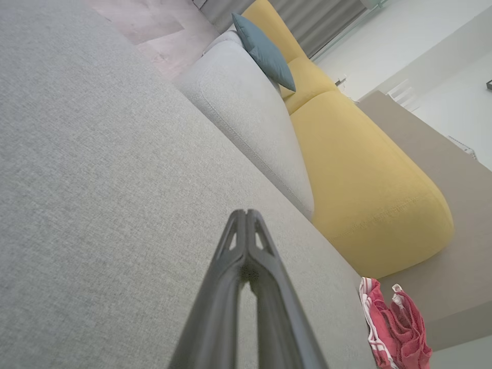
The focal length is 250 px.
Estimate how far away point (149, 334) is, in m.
0.164
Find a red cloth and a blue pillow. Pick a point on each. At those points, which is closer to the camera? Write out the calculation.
Red cloth: pixel (398, 334), depth ≈ 43.1 cm
Blue pillow: pixel (266, 54), depth ≈ 154.2 cm
Comparison: 43.1 < 154.2
Answer: red cloth
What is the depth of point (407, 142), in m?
1.247
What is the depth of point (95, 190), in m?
0.184
